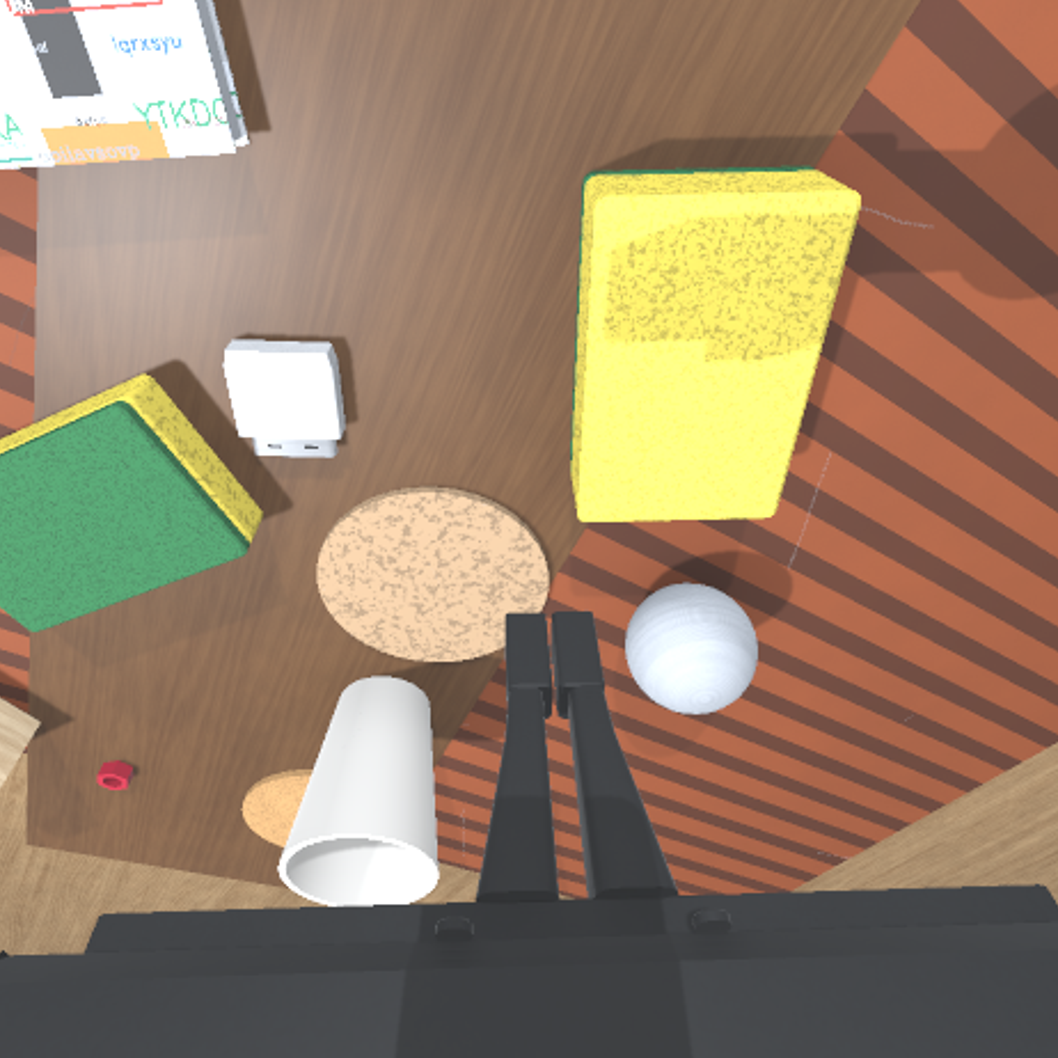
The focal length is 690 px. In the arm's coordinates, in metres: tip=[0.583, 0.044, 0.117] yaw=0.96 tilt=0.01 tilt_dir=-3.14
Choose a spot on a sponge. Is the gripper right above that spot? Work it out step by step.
Sponge: at (699, 335)
Where the gripper would land: (525, 358)
Gap right in the picture ≈ 0.051 m
Gap up in the picture ≈ 0.023 m
Picture right, in the arm's axes = (cos(yaw), sin(yaw)) = (cos(0.96), sin(0.96)) = (0.574, 0.819)
Picture up, in the arm's axes = (-sin(yaw), cos(yaw)) = (-0.819, 0.574)
Move = gap right · picture right + gap up · picture up = 0.051 · (0.574, 0.819) + 0.023 · (-0.819, 0.574) = (0.010, 0.055) m
Target = tip + move = (0.583, 0.044) + (0.010, 0.055) = (0.593, 0.099) m
Length of the move = √(0.010² + 0.055²) = 0.056 m
Lined up (within 0.02 m)? 0.056 ≥ 0.02, so no
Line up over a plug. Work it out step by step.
Plug: at (287, 397)
Where the gripper would land: (525, 358)
Gap right in the picture ≈ -0.085 m
Gap up in the picture ≈ -0.009 m
Picture right, in the arm's axes = (cos(yaw), sin(yaw)) = (cos(0.96), sin(0.96)) = (0.574, 0.819)
Picture up, in the arm's axes = (-sin(yaw), cos(yaw)) = (-0.819, 0.574)
Move = gap right · picture right + gap up · picture up = -0.085 · (0.574, 0.819) + (-0.009) · (-0.819, 0.574) = (-0.041, -0.075) m
Target = tip + move = (0.583, 0.044) + (-0.041, -0.075) = (0.542, -0.031) m
Length of the move = √((-0.041)² + (-0.075)²) = 0.085 m
Already lined up (within 0.02 m)? 0.085 ≥ 0.02, so no
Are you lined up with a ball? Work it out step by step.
Ball: at (692, 649)
Where the gripper would land: (525, 358)
Gap right in the picture ≈ 0.067 m
Gap up in the picture ≈ -0.107 m
Picture right, in the arm's axes = (cos(yaw), sin(yaw)) = (cos(0.96), sin(0.96)) = (0.574, 0.819)
Picture up, in the arm's axes = (-sin(yaw), cos(yaw)) = (-0.819, 0.574)
Move = gap right · picture right + gap up · picture up = 0.067 · (0.574, 0.819) + (-0.107) · (-0.819, 0.574) = (0.126, -0.007) m
Target = tip + move = (0.583, 0.044) + (0.126, -0.007) = (0.709, 0.037) m
Length of the move = √(0.126² + (-0.007)²) = 0.126 m
Lined up (within 0.02 m)? 0.126 ≥ 0.02, so no
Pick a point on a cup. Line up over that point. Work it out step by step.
Cup: at (369, 800)
Where the gripper would land: (525, 358)
Gap right in the picture ≈ -0.068 m
Gap up in the picture ≈ -0.168 m
Picture right, in the arm's axes = (cos(yaw), sin(yaw)) = (cos(0.96), sin(0.96)) = (0.574, 0.819)
Picture up, in the arm's axes = (-sin(yaw), cos(yaw)) = (-0.819, 0.574)
Move = gap right · picture right + gap up · picture up = -0.068 · (0.574, 0.819) + (-0.168) · (-0.819, 0.574) = (0.099, -0.152) m
Target = tip + move = (0.583, 0.044) + (0.099, -0.152) = (0.682, -0.108) m
Length of the move = √(0.099² + (-0.152)²) = 0.181 m
Already lined up (within 0.02 m)? 0.181 ≥ 0.02, so no
